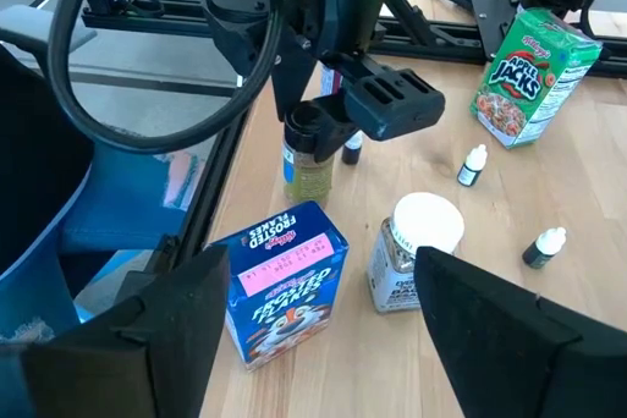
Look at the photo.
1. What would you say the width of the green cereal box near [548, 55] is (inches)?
3.2
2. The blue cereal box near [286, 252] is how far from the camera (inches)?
8.5
